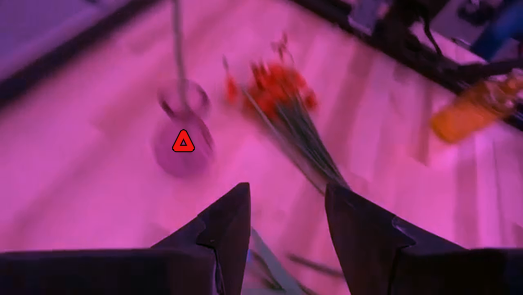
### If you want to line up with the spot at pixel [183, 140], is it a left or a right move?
left

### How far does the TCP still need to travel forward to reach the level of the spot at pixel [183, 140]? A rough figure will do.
13 cm

